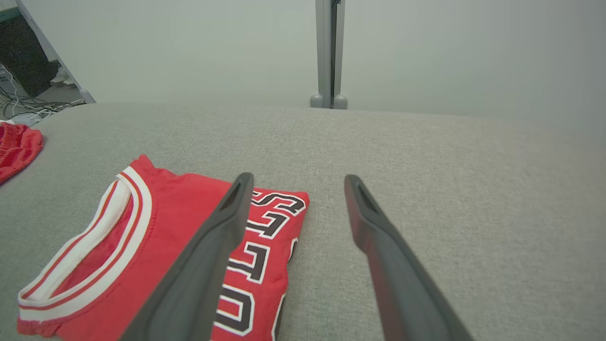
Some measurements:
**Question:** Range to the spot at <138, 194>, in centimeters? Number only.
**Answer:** 23.2

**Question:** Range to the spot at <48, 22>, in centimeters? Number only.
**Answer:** 73.4

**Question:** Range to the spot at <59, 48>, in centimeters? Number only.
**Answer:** 80.0

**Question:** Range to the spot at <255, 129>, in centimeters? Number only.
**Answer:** 36.2

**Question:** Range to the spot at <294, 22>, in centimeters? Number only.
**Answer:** 56.0

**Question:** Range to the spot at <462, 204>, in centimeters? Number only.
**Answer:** 23.2

